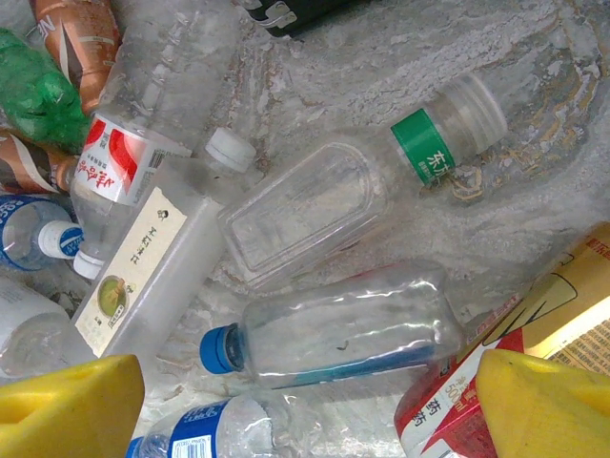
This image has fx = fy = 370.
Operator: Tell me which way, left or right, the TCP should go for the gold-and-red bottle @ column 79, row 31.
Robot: Left.
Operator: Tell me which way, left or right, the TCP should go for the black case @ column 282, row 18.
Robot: Left.
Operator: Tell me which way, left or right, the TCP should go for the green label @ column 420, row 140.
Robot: Right.
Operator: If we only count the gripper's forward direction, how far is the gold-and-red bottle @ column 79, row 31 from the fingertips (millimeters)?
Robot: About 257 mm.
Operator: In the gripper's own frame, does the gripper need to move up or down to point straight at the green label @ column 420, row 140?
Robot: Up.
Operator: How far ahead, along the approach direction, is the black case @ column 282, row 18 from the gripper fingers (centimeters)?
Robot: About 19.7 cm.
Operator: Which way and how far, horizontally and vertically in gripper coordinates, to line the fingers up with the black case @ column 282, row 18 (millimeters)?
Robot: 15 mm to the left, then 93 mm up.
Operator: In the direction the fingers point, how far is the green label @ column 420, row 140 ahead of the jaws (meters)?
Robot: About 0.117 m.
